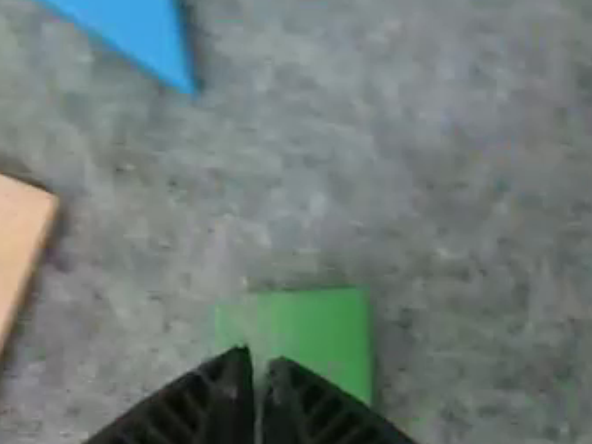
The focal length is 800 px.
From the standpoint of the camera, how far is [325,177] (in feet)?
0.618

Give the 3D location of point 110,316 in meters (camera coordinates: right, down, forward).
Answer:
(-0.043, 0.022, 0.183)

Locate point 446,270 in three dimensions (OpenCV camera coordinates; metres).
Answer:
(0.036, 0.012, 0.191)

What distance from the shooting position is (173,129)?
0.609 ft

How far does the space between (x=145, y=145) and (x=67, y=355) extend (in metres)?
0.051

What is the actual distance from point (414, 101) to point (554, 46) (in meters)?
0.036

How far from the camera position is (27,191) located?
0.176 metres

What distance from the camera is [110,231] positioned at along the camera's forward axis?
0.602 ft

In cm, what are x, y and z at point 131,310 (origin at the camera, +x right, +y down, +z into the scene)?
(-3.8, 2.1, 18.4)

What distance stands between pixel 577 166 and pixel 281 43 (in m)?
0.077

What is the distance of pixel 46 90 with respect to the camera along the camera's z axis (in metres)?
0.183

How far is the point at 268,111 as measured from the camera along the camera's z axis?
0.188 meters

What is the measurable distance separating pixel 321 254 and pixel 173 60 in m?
0.055

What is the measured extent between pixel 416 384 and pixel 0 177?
106 millimetres

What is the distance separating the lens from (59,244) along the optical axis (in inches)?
7.17

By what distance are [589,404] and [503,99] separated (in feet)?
0.250

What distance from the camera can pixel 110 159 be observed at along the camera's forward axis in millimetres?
184

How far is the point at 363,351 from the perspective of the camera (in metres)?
0.179
